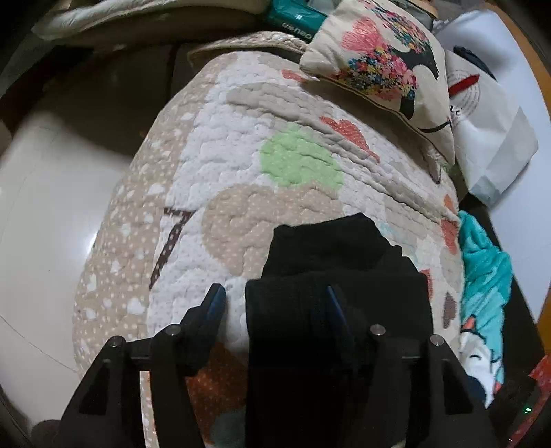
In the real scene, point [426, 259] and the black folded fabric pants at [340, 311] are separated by twenty-eight centimetres, point to point.
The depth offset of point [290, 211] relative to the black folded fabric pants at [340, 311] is eight centimetres.
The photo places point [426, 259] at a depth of twenty-eight centimetres.
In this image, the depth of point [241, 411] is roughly eleven centimetres.
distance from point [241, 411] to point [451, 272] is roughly forty-four centimetres
